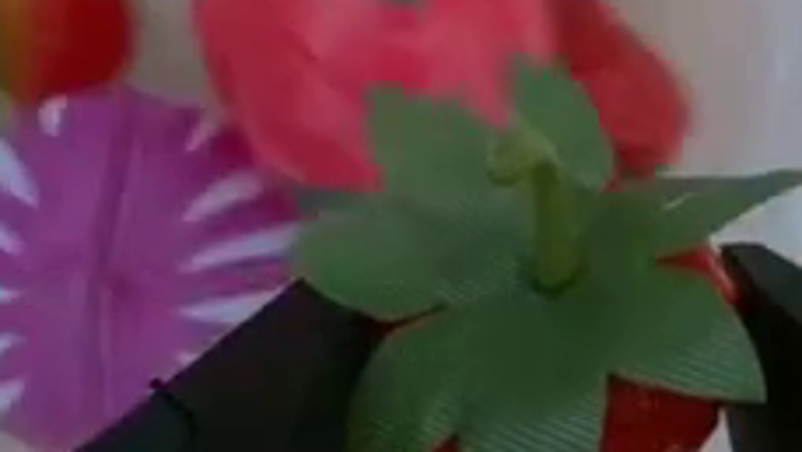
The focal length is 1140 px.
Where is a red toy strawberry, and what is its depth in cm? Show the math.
Location: (558, 362)
Edge pixels: (314, 224), (745, 401)
Span in pixels = √((745 − 314)² + (401 − 224)²) = 466 px
Physical span ≈ 3.8 cm
Depth = focal length × physical span / span in pixels = 1140 × 3.8 / 466 = 9.3 cm
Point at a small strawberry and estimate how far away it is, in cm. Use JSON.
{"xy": [614, 61], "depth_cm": 16.4}
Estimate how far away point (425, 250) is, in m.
0.09
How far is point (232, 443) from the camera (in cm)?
6.7
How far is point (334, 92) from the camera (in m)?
0.14
